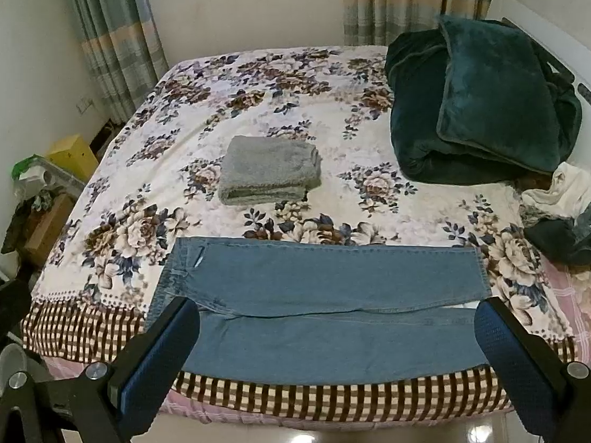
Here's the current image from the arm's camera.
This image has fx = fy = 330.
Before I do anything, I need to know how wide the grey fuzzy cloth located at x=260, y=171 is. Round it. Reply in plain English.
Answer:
The width of the grey fuzzy cloth located at x=260, y=171 is 0.32 metres.
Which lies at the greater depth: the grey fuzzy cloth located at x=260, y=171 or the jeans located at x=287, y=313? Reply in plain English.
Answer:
Comparing how far the grey fuzzy cloth located at x=260, y=171 and the jeans located at x=287, y=313 are from the camera, the farther is the grey fuzzy cloth.
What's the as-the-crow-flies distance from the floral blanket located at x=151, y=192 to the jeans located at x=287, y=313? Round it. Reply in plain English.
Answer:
The jeans located at x=287, y=313 lies at a distance from the floral blanket located at x=151, y=192 of about 0.69 metres.
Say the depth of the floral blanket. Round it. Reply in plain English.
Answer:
From the lens, the floral blanket is about 1.05 metres away.
